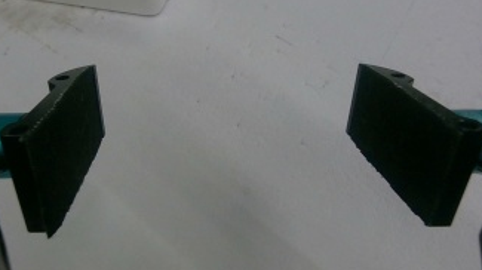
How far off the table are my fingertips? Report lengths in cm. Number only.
8
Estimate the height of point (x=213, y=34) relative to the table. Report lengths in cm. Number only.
0
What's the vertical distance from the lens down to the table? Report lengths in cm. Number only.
18
